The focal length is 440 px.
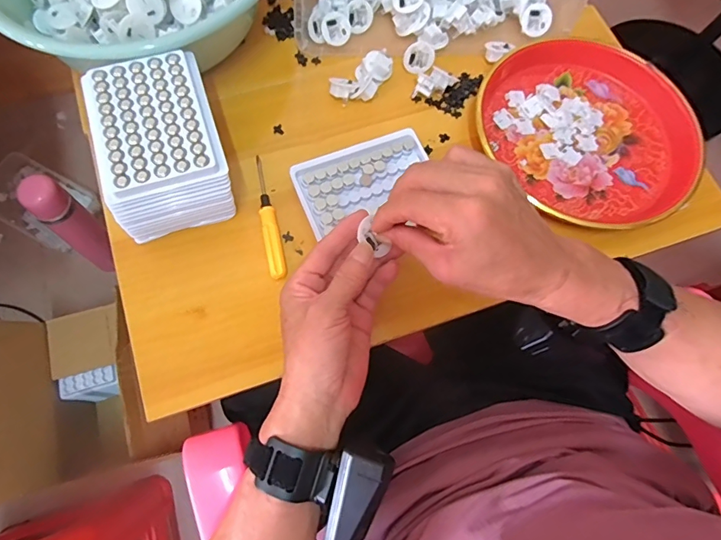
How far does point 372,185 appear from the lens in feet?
1.385

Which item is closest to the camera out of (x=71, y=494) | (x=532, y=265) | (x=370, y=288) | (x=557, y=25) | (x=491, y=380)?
(x=532, y=265)

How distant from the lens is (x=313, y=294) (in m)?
0.339

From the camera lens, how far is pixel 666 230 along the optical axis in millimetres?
469

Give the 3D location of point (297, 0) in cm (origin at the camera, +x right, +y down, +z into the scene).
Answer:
(-6.3, -26.3, 42.6)

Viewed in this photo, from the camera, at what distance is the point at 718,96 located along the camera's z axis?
3.873 ft

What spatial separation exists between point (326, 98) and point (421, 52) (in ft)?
0.369

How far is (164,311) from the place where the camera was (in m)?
0.373

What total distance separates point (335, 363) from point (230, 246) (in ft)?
0.547

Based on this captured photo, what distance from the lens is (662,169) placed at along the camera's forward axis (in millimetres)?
485

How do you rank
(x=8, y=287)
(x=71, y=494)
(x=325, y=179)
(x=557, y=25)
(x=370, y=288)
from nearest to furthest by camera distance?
(x=370, y=288)
(x=325, y=179)
(x=557, y=25)
(x=71, y=494)
(x=8, y=287)

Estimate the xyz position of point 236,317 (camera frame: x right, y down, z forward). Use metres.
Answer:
(-0.112, 0.043, 0.385)

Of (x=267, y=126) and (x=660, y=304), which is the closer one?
(x=660, y=304)

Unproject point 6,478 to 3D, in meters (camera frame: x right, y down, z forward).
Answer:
(-0.467, 0.276, 0.533)

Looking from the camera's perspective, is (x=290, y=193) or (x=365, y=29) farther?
(x=365, y=29)

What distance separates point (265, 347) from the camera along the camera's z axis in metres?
0.380

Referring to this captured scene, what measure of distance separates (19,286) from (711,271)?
1.415 meters

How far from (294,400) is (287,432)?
0.071ft

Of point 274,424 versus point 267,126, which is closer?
point 274,424

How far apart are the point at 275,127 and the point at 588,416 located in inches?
16.22

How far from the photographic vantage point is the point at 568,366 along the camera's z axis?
0.464 metres

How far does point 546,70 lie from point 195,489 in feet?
1.793

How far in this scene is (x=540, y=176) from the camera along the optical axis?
467 mm
